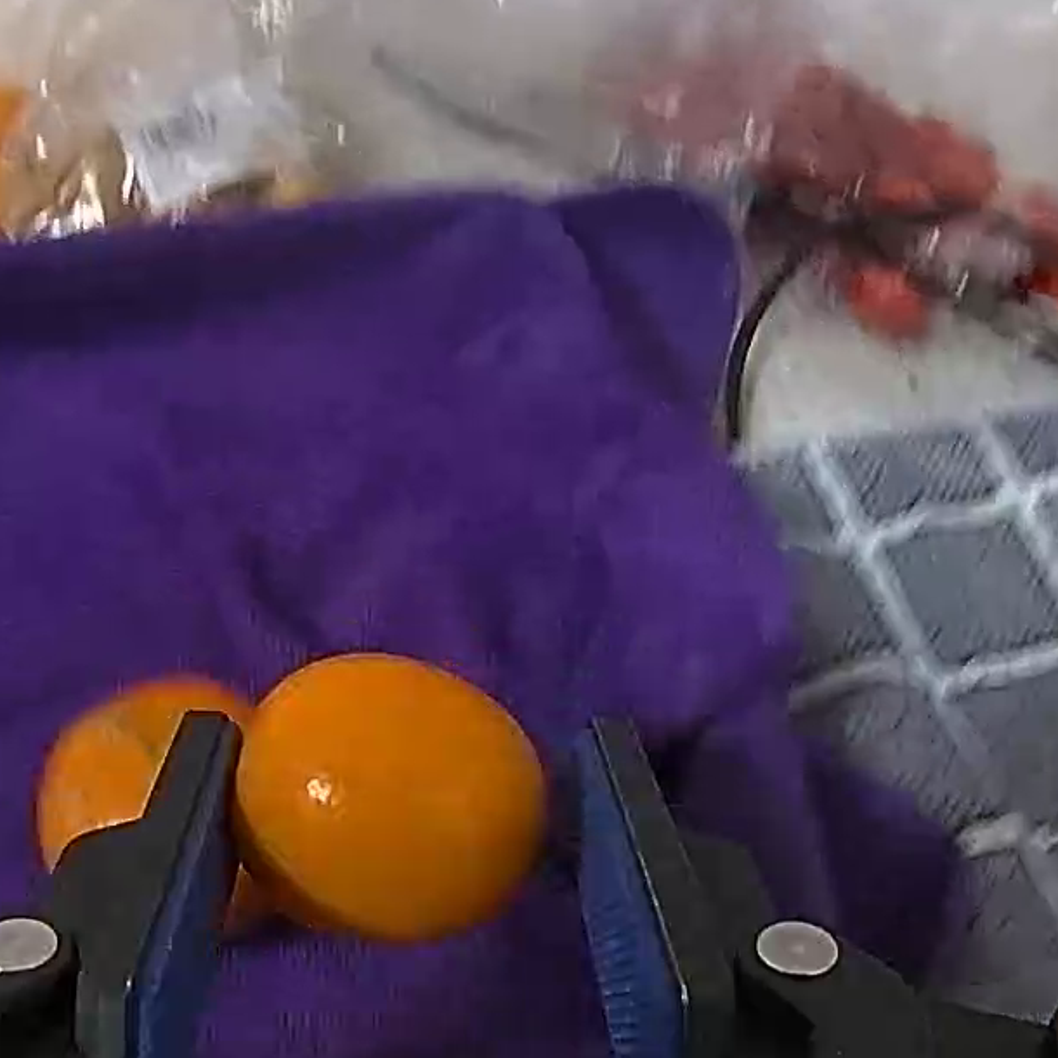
width of the orange located at (x=391, y=807)?
A: 103 millimeters
B: 57 millimeters
C: 32 millimeters
C: 32 millimeters
Where along the depth axis is the orange located at (x=391, y=807), counting from the camera?
A: 57 millimeters
B: 101 millimeters
B: 101 millimeters
